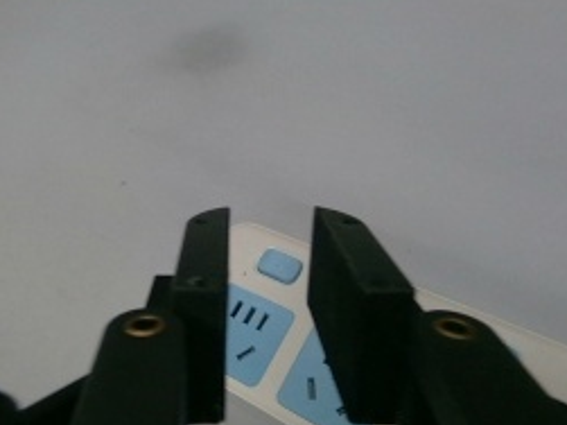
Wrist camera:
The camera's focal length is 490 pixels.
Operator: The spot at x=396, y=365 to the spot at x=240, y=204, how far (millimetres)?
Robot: 197 mm.
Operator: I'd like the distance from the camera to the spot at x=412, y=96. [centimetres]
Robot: 29.1 cm.
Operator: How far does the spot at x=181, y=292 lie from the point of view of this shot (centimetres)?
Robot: 7.5 cm.
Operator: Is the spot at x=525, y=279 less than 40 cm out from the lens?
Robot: Yes.
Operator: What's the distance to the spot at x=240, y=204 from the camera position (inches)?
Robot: 10.5 in.
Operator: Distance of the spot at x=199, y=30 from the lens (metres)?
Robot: 0.360 m.
